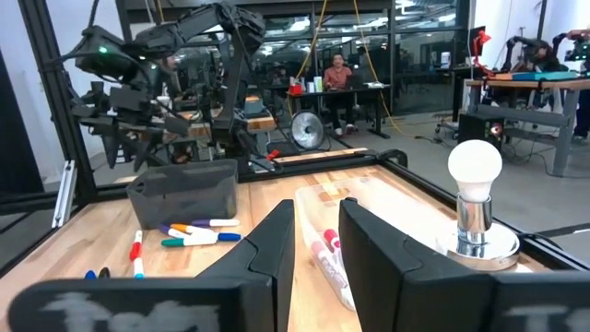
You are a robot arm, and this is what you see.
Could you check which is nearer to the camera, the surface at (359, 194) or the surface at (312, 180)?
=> The surface at (359, 194).
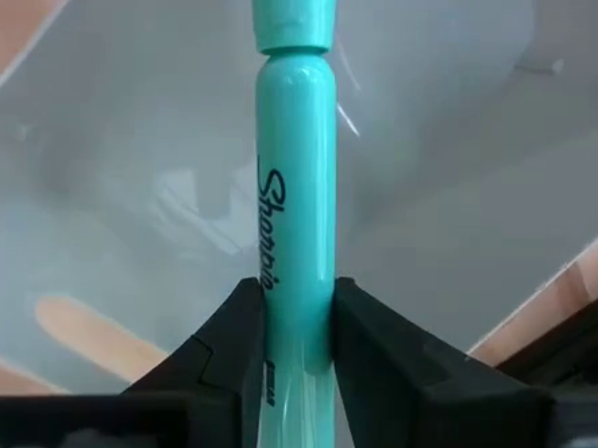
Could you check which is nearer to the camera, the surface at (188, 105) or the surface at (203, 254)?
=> The surface at (188, 105).
